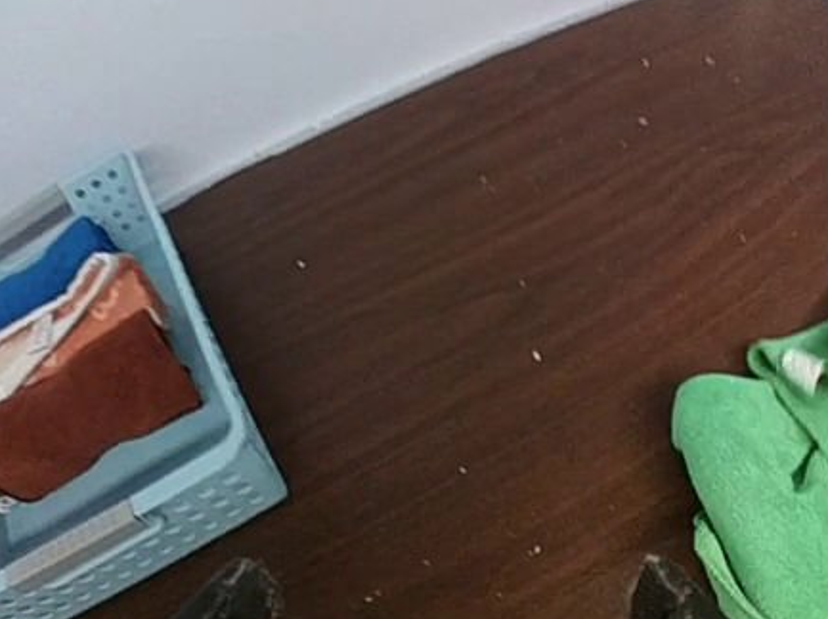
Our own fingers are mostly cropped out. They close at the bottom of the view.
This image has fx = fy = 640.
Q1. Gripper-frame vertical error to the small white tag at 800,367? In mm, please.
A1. For the arm to point straight at the small white tag at 800,367, its up/down shift in the gripper frame is 82 mm down.

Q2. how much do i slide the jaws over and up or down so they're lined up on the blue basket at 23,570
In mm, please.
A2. 192 mm left and 135 mm down to line up with the blue basket at 23,570.

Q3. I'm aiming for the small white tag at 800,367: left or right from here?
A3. Right.

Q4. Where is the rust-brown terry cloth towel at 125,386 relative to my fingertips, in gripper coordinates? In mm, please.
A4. Measured from the fingertips in the end effector's frame, the rust-brown terry cloth towel at 125,386 lies 186 mm left, 117 mm down and 213 mm forward.

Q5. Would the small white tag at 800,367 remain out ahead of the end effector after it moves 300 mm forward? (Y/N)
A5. N

